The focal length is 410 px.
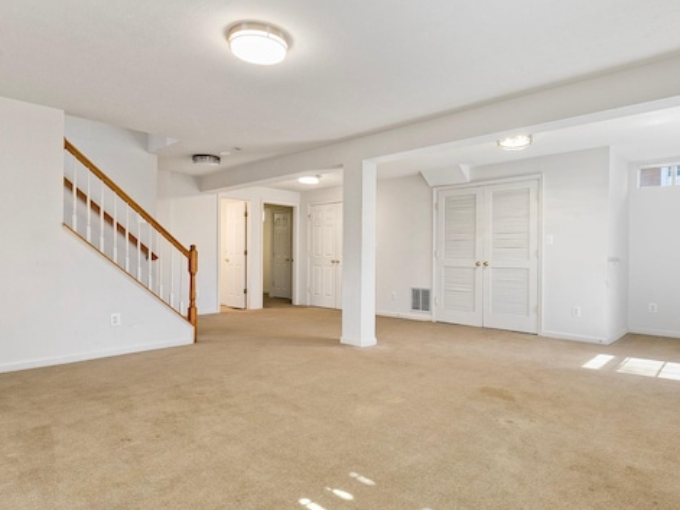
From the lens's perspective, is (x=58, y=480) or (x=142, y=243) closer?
(x=58, y=480)

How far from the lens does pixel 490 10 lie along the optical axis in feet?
7.47

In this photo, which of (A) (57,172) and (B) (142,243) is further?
(B) (142,243)

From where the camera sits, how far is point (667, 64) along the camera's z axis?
2740 mm

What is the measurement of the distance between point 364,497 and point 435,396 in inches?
57.0

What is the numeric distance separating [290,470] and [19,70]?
3568 mm

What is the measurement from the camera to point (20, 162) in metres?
3.98

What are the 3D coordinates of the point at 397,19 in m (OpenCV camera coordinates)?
(0.34, -1.37, 2.40)

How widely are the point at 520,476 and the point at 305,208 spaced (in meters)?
7.50

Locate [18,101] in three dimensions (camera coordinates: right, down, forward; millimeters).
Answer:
(-2975, -1419, 3983)

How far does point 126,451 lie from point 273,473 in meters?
0.85

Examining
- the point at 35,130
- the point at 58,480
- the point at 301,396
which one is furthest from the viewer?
the point at 35,130

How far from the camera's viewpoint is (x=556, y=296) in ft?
17.9

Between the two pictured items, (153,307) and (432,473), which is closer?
(432,473)

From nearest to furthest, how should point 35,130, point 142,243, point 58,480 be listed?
point 58,480 < point 35,130 < point 142,243

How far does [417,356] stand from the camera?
4.41 m

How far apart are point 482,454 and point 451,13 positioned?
8.03 feet

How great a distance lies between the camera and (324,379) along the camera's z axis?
3.56 metres

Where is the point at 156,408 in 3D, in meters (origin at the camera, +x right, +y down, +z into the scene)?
(-1.26, 1.05, 2.90)

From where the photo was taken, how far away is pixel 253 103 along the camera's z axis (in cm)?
382

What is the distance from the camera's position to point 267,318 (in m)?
7.11

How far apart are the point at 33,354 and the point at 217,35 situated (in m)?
3.38

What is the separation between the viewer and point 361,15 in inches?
93.4
